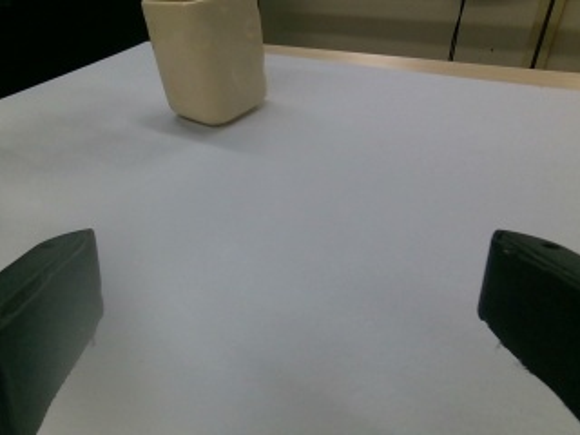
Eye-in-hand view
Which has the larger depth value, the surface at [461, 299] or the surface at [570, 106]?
surface at [570, 106]

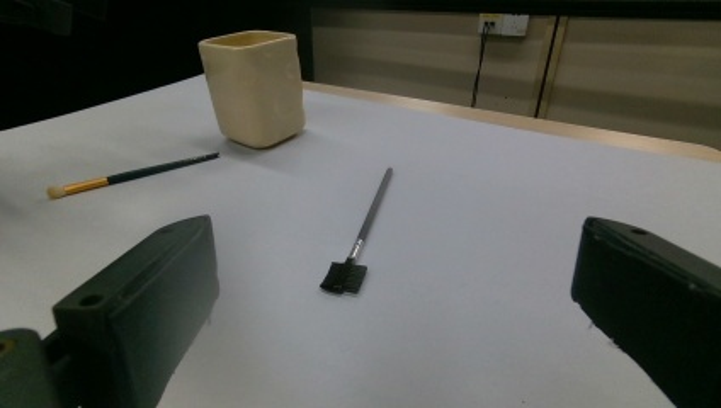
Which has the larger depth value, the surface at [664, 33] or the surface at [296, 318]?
surface at [664, 33]

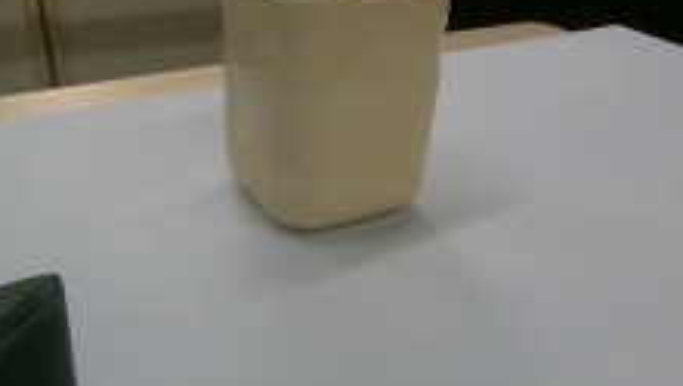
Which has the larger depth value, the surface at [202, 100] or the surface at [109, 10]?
surface at [109, 10]

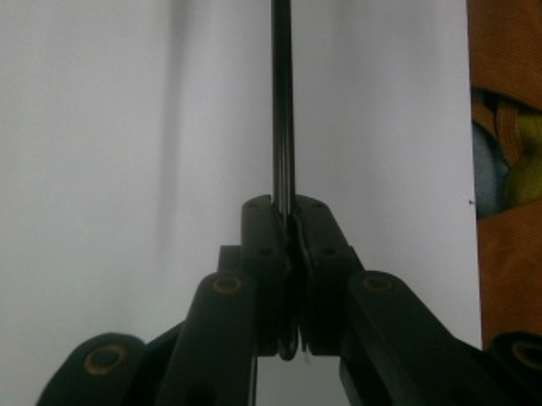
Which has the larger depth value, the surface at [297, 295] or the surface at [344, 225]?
surface at [344, 225]

